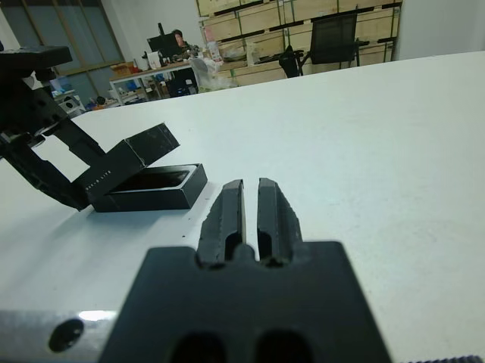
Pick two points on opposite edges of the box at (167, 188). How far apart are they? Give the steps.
True size: about 9.6 cm
Edge pixels: (107, 193), (205, 185)
Size in pixels = sqrt((205 - 107)^2 + (193 - 185)^2) = 98 px
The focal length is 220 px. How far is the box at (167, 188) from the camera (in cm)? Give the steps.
Depth = focal length * true size / size in pixels = 220 * 9.6 / 98 = 21.6 cm
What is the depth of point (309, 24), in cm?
218.2
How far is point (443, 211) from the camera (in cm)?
16.0
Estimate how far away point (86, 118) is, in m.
0.749
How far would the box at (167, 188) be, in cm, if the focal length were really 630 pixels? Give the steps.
Depth = focal length * true size / size in pixels = 630 * 9.6 / 98 = 61.7 cm
